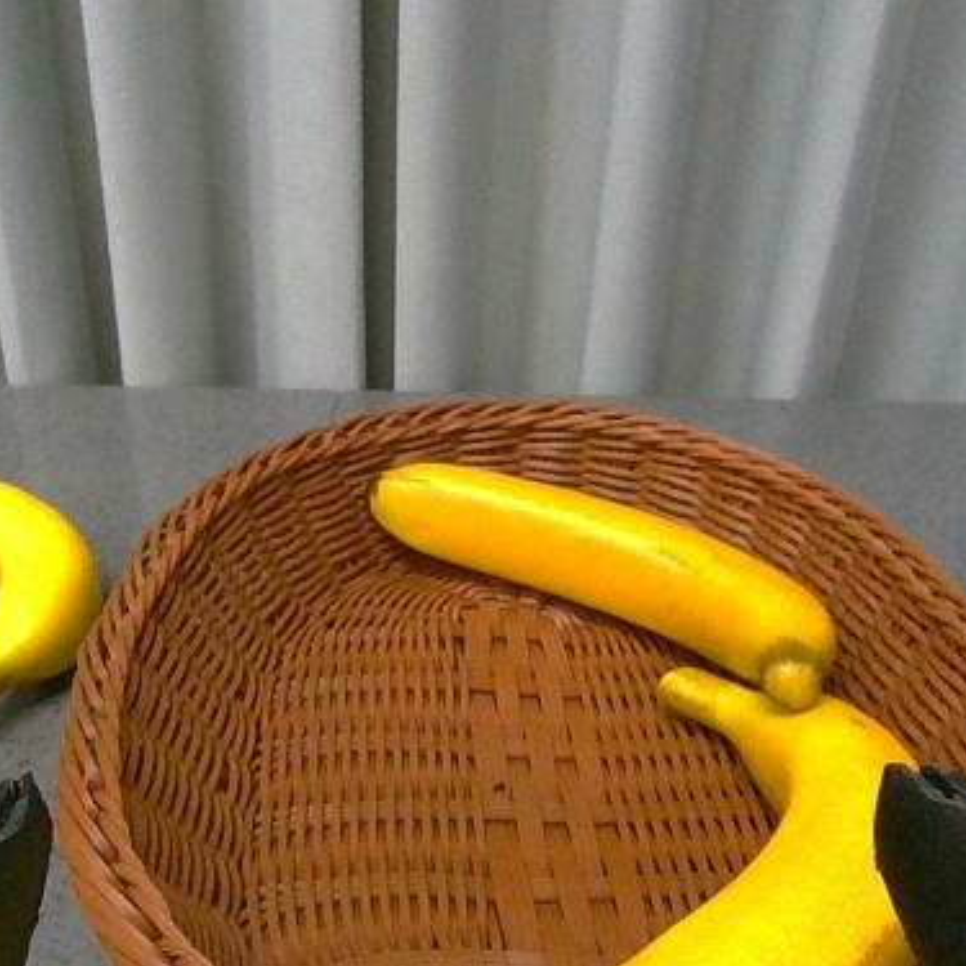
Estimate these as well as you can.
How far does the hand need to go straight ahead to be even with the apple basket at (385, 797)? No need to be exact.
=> Approximately 6 in.
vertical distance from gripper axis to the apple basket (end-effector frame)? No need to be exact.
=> Should be 6 in down.
